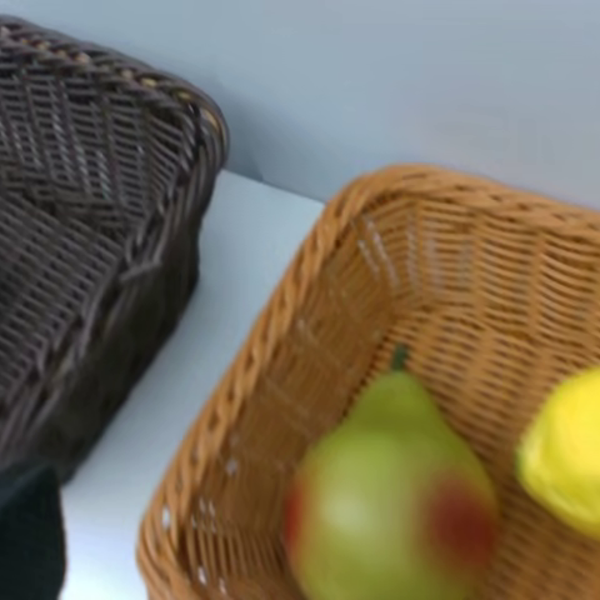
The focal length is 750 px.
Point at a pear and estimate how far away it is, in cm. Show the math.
Pixel: (393, 489)
Edge pixels: (293, 484), (491, 484)
Span in the image = 491 - 293 = 198 px
True span: about 6.5 cm
Depth = focal length * true span / span in the image = 750 * 6.5 / 198 = 24.6 cm
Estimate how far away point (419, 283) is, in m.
0.326
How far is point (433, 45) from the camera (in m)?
0.254
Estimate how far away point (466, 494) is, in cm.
23.5
